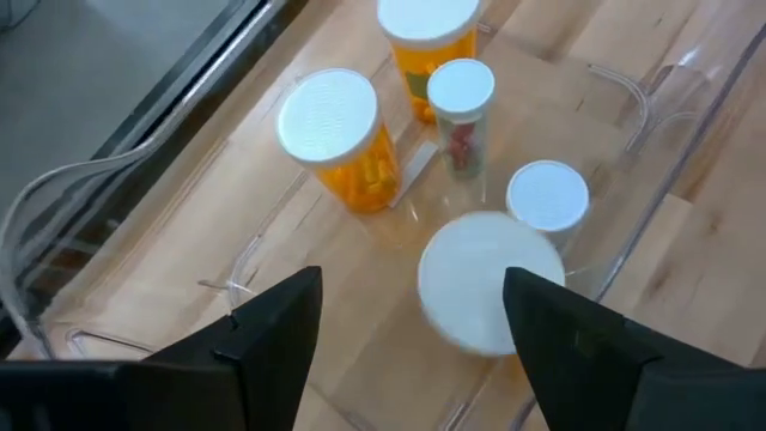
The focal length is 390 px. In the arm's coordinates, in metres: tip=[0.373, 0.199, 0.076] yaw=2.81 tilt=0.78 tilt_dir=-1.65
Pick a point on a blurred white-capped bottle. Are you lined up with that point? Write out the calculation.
Blurred white-capped bottle: pixel (490, 281)
Going straight down, the gripper lands at: (434, 303)
Gap right in the image: about 0.019 m
Gap up in the image: about 0.007 m
Image right, in the arm's axes = (cos(yaw), sin(yaw)) = (cos(2.81), sin(2.81)) = (-0.946, 0.326)
Image up, in the arm's axes = (-sin(yaw), cos(yaw)) = (-0.326, -0.946)
Move = gap right * image right + gap up * image up = 0.019 * (-0.946, 0.326) + 0.007 * (-0.326, -0.946) = (-0.020, 0.000) m
New position = tip + move = (0.373, 0.199) + (-0.020, 0.000) = (0.353, 0.199) m
Length of the move = sqrt((-0.020)^2 + 0.000^2) = 0.02000 m
Lined up (within 0.02 m)? 0.02000 >= 0.02, so no
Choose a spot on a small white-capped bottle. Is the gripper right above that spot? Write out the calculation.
Small white-capped bottle: pixel (549, 194)
Going straight down, the gripper lands at: (434, 303)
Gap right in the image: about 0.043 m
Gap up in the image: about 0.036 m
Image right, in the arm's axes = (cos(yaw), sin(yaw)) = (cos(2.81), sin(2.81)) = (-0.946, 0.326)
Image up, in the arm's axes = (-sin(yaw), cos(yaw)) = (-0.326, -0.946)
Move = gap right * image right + gap up * image up = 0.043 * (-0.946, 0.326) + 0.036 * (-0.326, -0.946) = (-0.052, -0.020) m
New position = tip + move = (0.373, 0.199) + (-0.052, -0.020) = (0.321, 0.179) m
Length of the move = sqrt((-0.052)^2 + (-0.020)^2) = 0.056 m
Lined up (within 0.02 m)? 0.056 >= 0.02, so no
